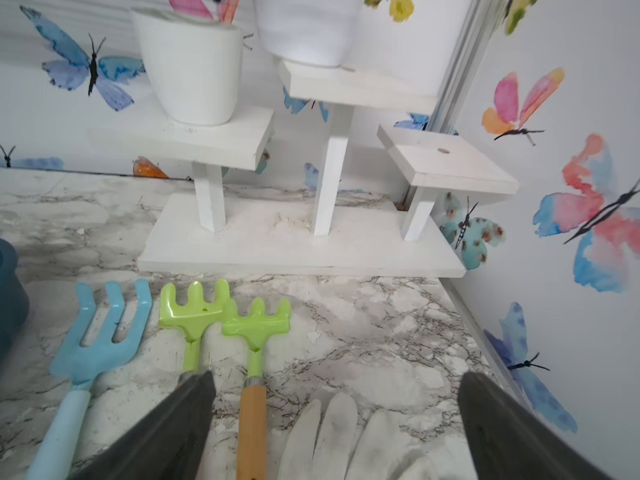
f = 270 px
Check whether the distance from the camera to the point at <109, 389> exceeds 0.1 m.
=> Yes
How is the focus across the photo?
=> Most of the scene is reasonably sharp, but the dark gripper fingers close to the camera are blurry.
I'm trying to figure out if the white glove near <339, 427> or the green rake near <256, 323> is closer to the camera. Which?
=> The white glove
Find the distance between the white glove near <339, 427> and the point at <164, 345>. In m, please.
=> 0.189 m
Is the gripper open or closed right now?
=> It is open
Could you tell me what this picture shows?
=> Small gardening hand tools and pale gloves lie on a marble-patterned surface in front of a white tiered stand holding white pots, with butterfly-decorated walls behind and dark gripper fingers in the foreground.
